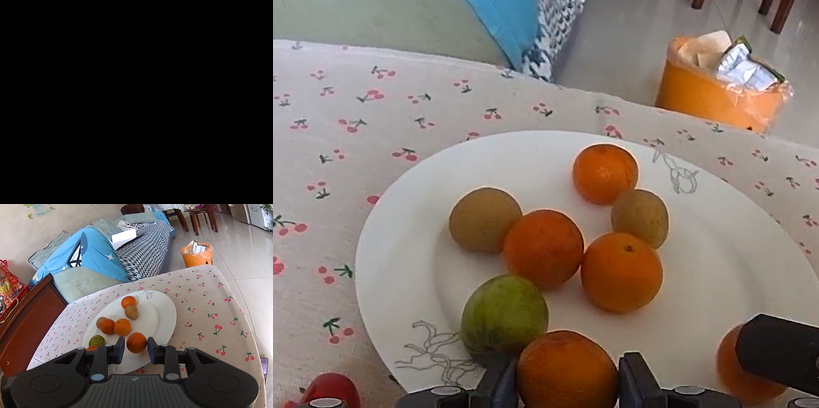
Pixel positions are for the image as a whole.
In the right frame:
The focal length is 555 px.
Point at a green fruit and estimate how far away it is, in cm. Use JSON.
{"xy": [503, 317], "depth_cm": 17.7}
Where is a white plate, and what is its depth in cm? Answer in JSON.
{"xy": [727, 240], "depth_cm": 26.8}
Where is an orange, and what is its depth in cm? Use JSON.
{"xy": [566, 379], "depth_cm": 13.6}
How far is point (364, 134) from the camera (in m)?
0.29
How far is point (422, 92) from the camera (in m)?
0.33
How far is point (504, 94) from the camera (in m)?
0.34
